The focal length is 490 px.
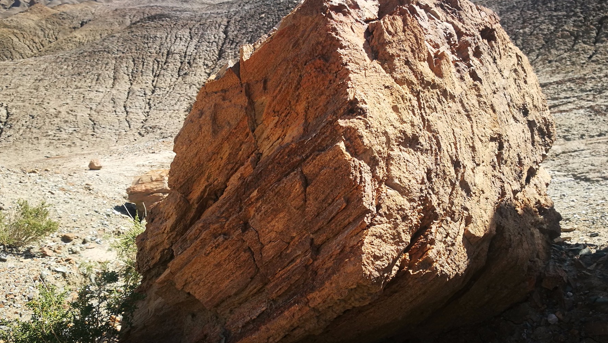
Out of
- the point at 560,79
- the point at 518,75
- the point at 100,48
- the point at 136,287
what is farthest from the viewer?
the point at 100,48

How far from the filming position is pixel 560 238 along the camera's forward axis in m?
6.09

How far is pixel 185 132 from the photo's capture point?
496 centimetres

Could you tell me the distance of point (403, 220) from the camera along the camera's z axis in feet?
12.5

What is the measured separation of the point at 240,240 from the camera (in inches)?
167

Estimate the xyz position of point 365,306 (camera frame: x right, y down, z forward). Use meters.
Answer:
(0.53, 1.16, 4.18)

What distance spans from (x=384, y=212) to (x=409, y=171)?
1.54 ft

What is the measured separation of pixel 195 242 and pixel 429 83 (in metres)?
2.65

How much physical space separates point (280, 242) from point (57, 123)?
19.5m

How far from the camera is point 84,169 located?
1323 cm

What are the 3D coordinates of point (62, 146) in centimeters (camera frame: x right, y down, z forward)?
(-939, -99, 1926)

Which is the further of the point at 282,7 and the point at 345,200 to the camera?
the point at 282,7

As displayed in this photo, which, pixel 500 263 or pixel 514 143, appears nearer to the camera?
pixel 500 263

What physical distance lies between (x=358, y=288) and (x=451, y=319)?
1.93 metres

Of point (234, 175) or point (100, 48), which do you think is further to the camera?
point (100, 48)

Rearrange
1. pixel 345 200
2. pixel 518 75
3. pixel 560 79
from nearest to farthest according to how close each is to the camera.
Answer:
pixel 345 200
pixel 518 75
pixel 560 79

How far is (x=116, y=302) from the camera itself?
5.36 meters

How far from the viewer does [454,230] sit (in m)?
4.21

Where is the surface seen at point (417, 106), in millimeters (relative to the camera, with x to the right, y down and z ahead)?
(1016, -587, 4340)

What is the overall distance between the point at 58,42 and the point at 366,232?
33.7 metres

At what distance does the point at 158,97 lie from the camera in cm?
2291

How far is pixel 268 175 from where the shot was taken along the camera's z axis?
4136 millimetres

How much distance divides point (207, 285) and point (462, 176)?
257 centimetres
